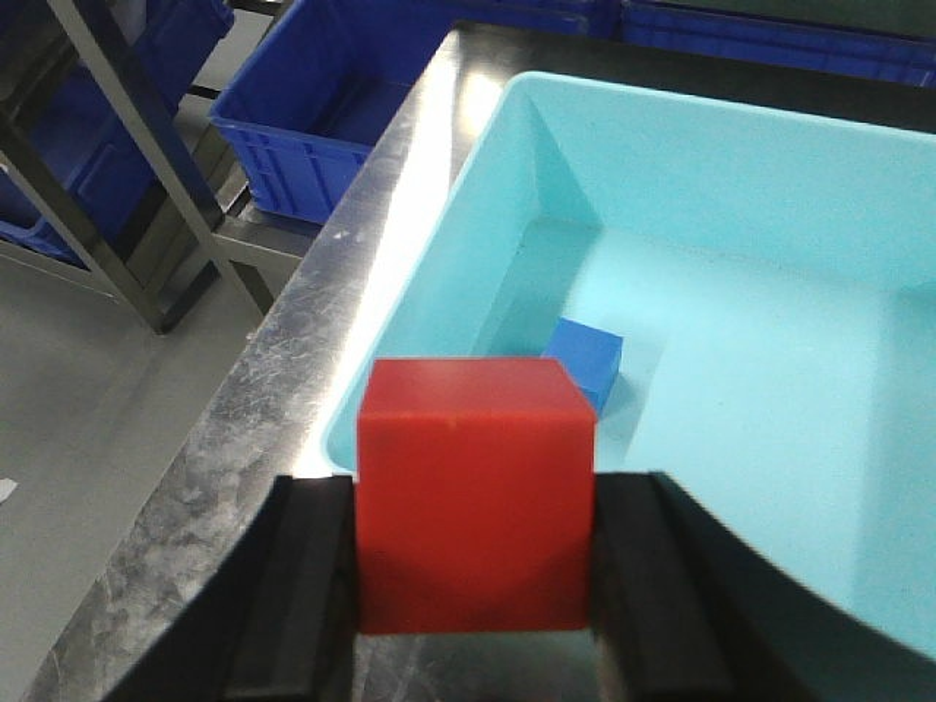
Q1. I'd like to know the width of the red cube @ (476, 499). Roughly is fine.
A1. 3 centimeters

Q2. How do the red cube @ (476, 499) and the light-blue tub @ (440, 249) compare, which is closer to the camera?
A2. The red cube

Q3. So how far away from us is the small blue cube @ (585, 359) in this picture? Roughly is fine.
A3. 35 centimeters

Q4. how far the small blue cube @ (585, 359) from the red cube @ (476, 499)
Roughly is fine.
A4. 26 centimeters

